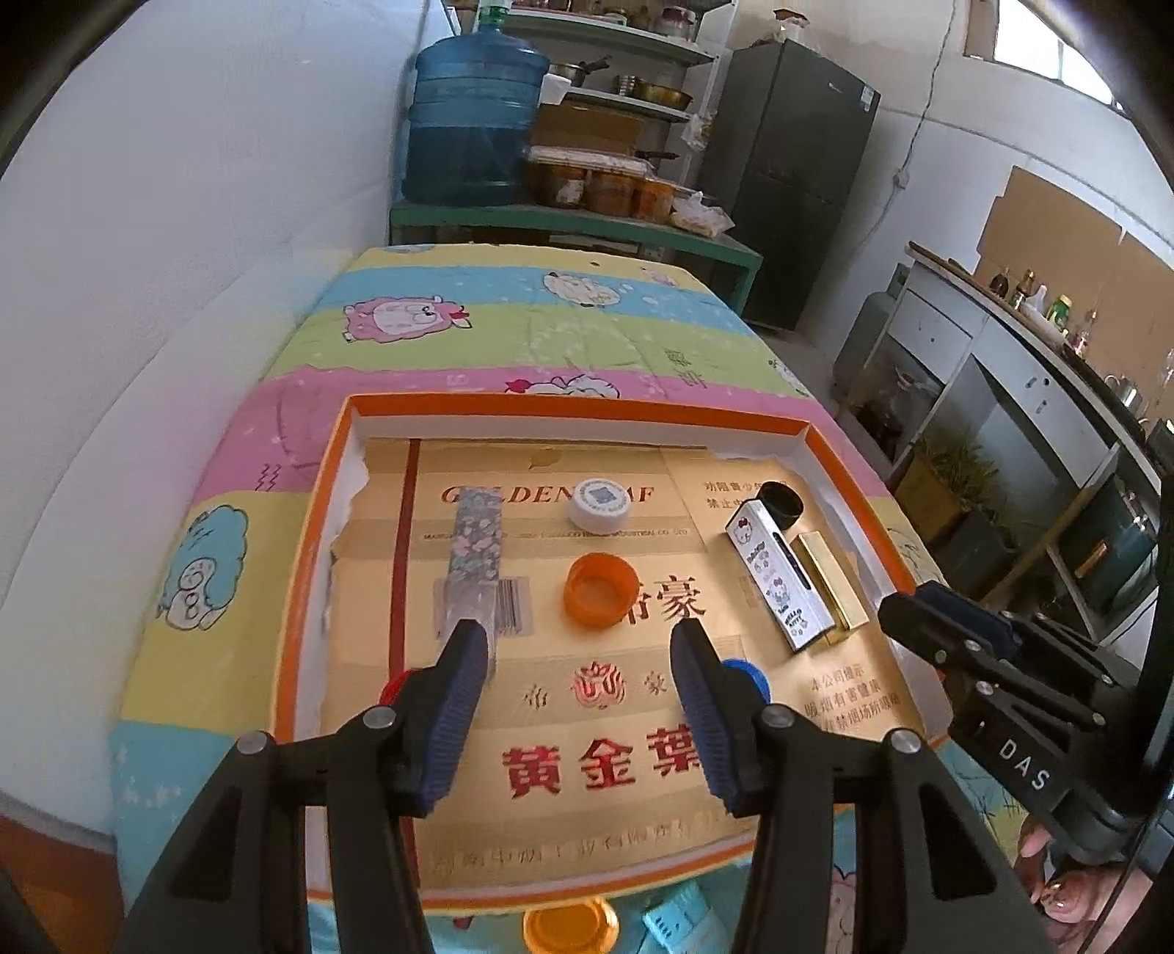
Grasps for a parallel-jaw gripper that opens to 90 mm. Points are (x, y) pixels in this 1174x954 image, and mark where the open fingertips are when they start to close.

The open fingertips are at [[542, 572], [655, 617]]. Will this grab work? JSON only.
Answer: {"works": true}

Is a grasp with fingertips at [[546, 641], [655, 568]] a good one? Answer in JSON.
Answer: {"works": true}

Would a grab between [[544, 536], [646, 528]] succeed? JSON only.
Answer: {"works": false, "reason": "slips"}

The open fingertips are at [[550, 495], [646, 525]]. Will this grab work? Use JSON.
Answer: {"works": true}

